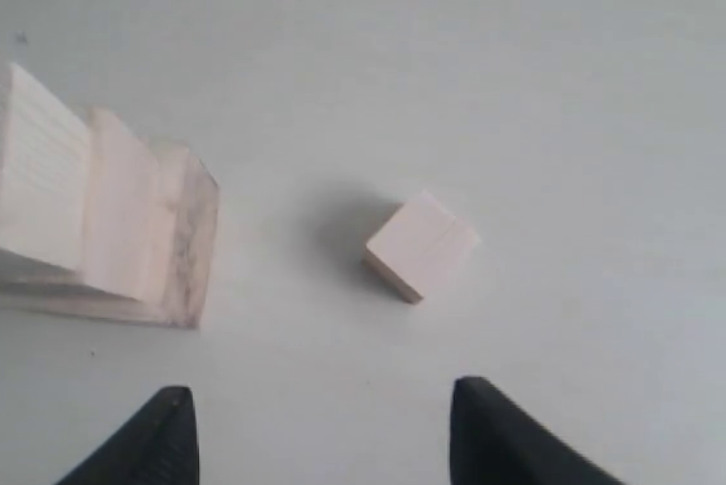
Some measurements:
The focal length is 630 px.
> teleop here, will the smallest cube fit between the pads at 10 centimeters open? Yes or no?
yes
